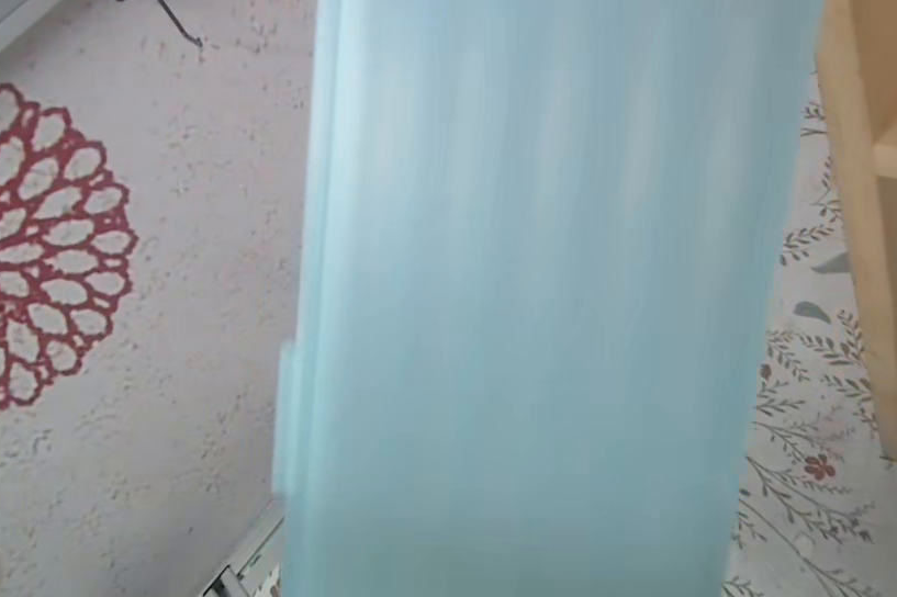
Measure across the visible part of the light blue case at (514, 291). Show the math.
Actual size ≈ 7.5 cm
Opposite edges: (302, 273), (766, 314)
Size in pixels = √((766 − 302)² + (314 − 273)²) = 466 px
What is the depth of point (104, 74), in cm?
47.8
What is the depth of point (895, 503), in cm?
37.5
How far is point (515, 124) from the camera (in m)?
0.115
